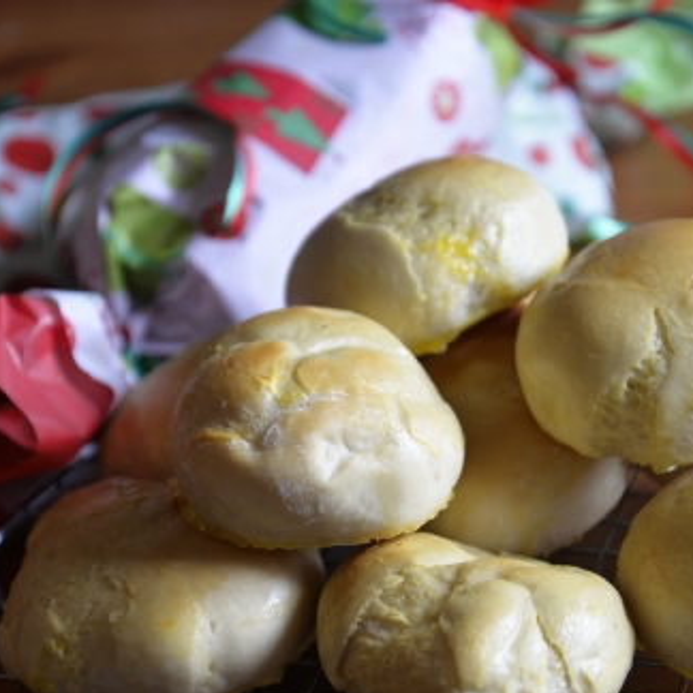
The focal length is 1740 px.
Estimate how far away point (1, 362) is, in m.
0.542
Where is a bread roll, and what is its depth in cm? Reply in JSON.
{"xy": [150, 606], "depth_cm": 45.2}
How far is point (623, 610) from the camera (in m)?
0.448
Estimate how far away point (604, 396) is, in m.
0.458
